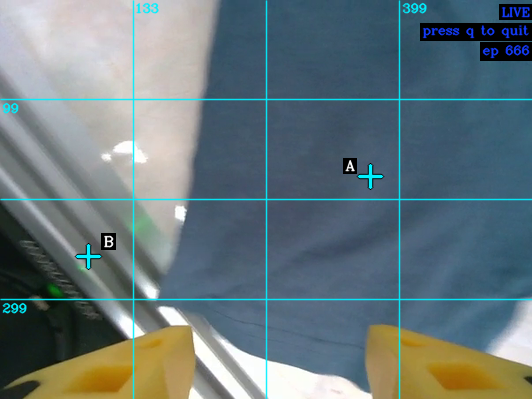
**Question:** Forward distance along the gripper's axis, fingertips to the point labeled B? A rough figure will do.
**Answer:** 7 centimetres

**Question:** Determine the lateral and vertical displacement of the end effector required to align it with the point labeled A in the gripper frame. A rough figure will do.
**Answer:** right: 4 centimetres, up: 2 centimetres

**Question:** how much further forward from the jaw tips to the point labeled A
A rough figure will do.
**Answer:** 8 centimetres

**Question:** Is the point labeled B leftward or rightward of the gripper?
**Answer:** left

